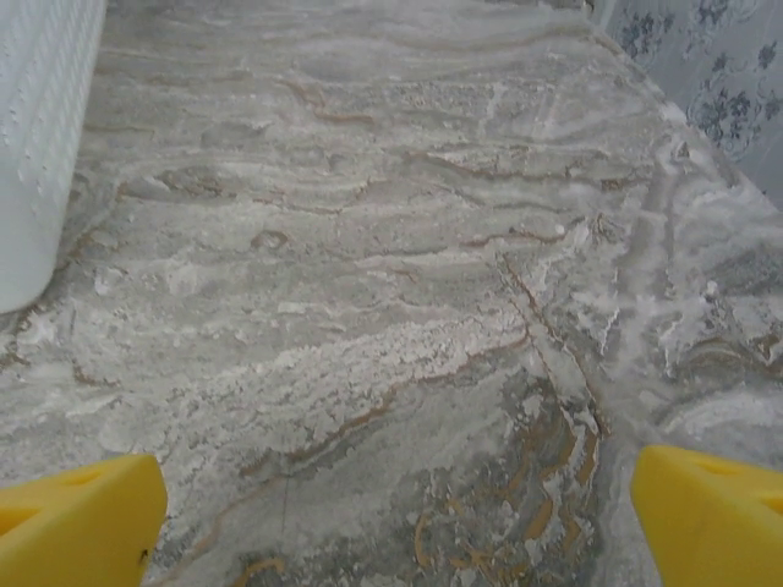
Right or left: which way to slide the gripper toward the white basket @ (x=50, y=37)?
Left for the white basket @ (x=50, y=37).
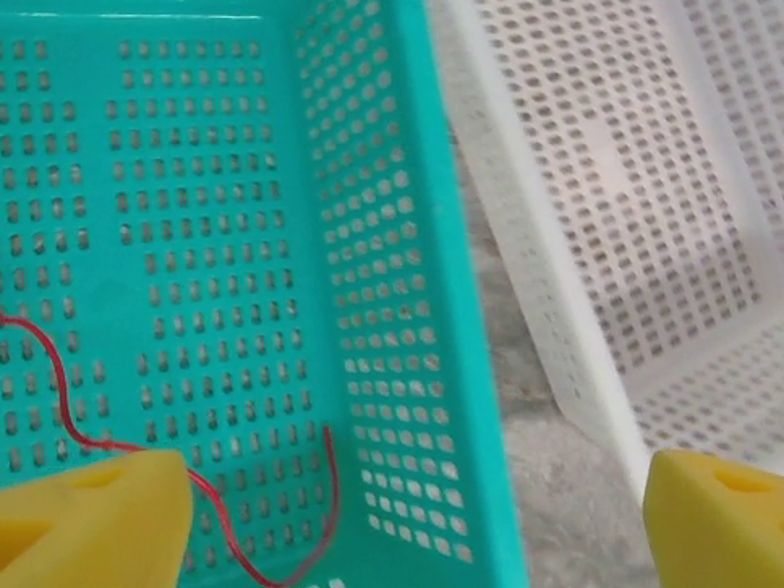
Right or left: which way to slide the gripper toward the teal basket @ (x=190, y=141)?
Left for the teal basket @ (x=190, y=141).
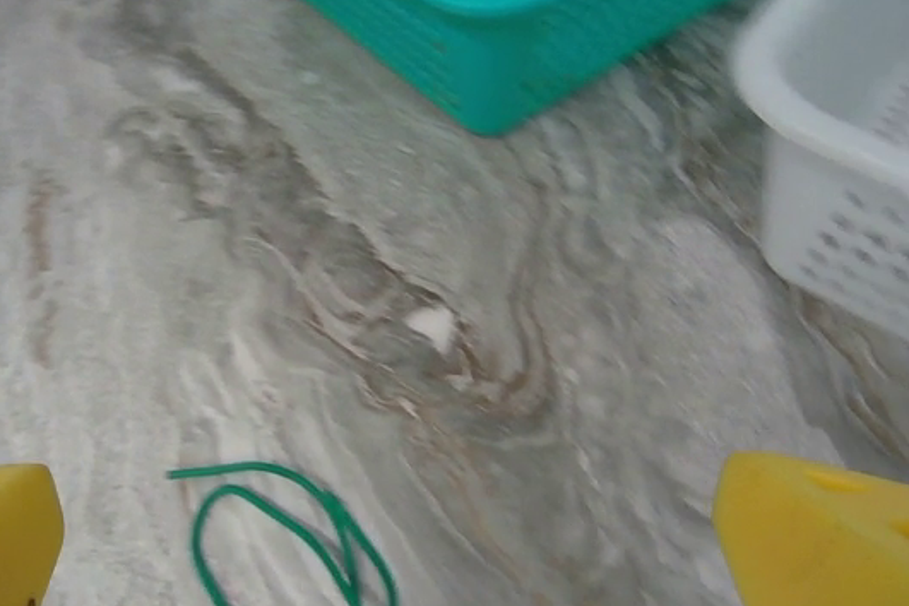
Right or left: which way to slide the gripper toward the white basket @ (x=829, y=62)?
Right for the white basket @ (x=829, y=62).
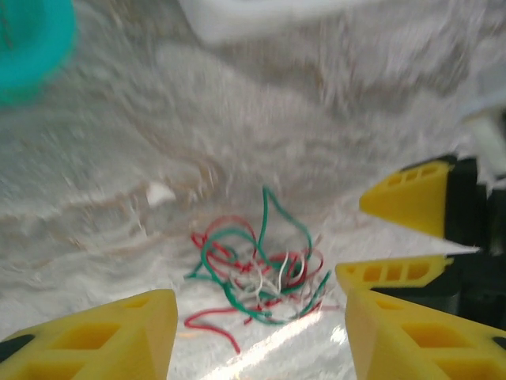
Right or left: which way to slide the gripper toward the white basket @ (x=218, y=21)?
Left for the white basket @ (x=218, y=21).
